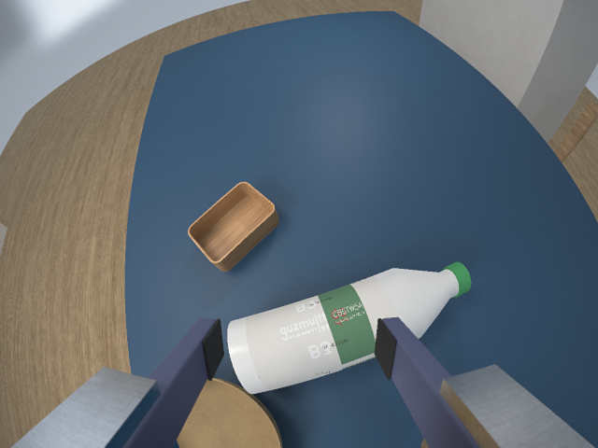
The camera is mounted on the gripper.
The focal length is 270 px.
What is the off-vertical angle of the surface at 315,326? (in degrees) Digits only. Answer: 80
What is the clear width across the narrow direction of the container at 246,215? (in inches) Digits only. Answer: 2.1
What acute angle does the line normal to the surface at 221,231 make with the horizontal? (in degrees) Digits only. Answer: 90
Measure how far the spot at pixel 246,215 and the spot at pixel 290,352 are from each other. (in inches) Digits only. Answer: 6.7
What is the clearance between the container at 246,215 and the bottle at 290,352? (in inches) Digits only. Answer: 2.4
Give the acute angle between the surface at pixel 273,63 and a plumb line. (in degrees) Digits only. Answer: 90
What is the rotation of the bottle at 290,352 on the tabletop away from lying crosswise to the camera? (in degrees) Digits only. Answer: 17
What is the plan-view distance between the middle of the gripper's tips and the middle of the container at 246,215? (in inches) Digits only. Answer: 5.8
